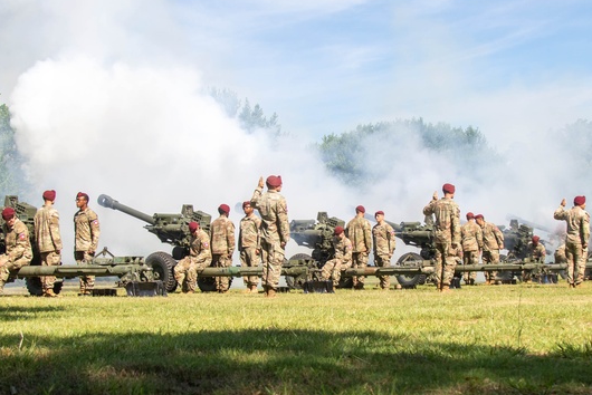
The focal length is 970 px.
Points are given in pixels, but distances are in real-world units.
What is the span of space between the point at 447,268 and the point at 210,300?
7.42m

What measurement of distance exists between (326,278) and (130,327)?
15.6m

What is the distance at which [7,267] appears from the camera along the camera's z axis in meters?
18.8

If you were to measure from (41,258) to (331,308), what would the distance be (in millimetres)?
10578

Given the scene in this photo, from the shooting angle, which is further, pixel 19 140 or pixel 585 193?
pixel 585 193

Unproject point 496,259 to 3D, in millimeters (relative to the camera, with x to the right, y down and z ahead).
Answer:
(6370, 1970, 30457)

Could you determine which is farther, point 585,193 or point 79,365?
point 585,193

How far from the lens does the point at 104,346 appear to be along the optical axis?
7075 millimetres

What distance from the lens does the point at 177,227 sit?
25.1m

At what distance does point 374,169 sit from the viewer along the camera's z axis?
170ft

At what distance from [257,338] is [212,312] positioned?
372cm

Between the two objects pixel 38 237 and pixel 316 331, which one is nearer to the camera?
pixel 316 331

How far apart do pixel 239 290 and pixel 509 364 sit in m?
17.8

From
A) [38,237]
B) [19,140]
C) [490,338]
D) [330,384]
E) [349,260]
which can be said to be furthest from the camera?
[19,140]

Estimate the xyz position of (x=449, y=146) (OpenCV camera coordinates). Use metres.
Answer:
(9.89, -3.27, 61.96)

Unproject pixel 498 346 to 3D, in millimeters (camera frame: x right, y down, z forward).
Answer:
(1482, 1090, 6992)

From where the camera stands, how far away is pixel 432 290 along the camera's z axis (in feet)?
71.3

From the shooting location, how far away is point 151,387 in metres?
5.10

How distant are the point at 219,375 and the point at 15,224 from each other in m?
14.7

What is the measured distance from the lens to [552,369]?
5.75m

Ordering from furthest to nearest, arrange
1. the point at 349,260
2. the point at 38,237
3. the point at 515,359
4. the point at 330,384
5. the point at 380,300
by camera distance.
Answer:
1. the point at 349,260
2. the point at 38,237
3. the point at 380,300
4. the point at 515,359
5. the point at 330,384

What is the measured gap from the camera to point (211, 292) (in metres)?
22.0

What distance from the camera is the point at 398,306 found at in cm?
1268
